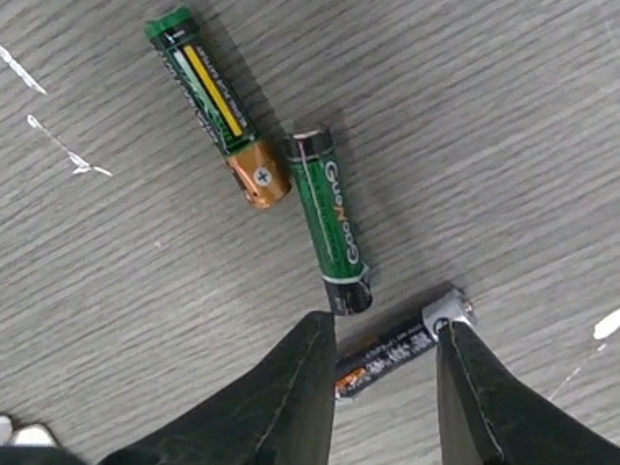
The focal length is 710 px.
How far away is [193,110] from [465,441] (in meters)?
0.098

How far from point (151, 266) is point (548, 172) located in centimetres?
9.5

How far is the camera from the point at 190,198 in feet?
0.545

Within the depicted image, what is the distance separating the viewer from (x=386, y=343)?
0.165 m

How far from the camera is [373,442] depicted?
0.187 meters

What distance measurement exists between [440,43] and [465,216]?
39mm

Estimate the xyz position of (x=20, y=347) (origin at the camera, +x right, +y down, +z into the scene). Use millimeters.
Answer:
(-73, 30, 191)

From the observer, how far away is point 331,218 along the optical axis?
15.3cm

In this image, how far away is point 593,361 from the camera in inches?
6.59

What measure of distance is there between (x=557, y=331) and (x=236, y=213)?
8.1 centimetres

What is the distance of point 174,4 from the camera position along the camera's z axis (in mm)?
149

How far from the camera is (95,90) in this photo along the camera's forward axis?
0.522 feet

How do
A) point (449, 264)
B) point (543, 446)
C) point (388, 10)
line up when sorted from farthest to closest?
point (449, 264)
point (388, 10)
point (543, 446)

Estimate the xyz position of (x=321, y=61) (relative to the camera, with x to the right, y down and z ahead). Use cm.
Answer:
(0.3, -3.5, 14.8)

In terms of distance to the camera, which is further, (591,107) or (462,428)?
(591,107)

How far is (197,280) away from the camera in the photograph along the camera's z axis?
0.175 meters

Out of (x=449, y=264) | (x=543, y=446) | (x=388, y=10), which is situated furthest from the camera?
(x=449, y=264)

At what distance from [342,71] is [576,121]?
5.0cm

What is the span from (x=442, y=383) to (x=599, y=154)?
0.062 meters

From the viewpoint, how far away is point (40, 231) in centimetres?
17.6

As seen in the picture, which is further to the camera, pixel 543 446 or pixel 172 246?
pixel 172 246

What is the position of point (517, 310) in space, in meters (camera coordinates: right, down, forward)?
(0.050, 0.019, 0.165)
